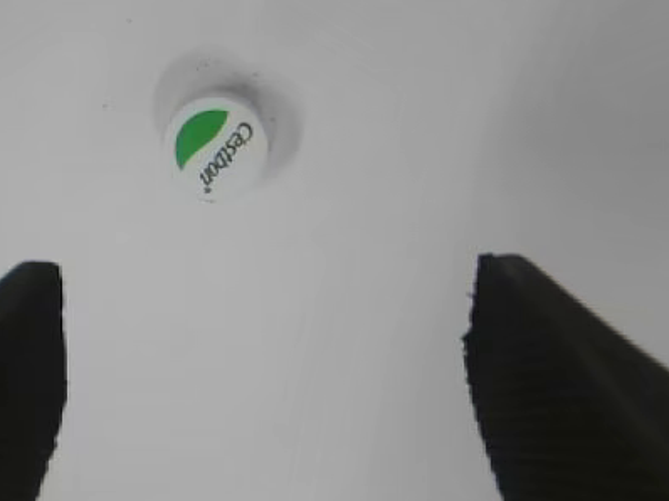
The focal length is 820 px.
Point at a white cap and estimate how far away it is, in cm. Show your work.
Position in the image: (215, 137)
Edge pixels: (196, 99), (237, 193)
Apparent size = √((237 − 196)² + (193 − 99)²) = 103 px
True size ≈ 3.0 cm
Depth = focal length × true size ÷ apparent size = 820 × 3.0 ÷ 103 = 23.9 cm
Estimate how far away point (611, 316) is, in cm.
26.2
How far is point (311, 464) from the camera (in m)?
0.268
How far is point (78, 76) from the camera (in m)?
0.241
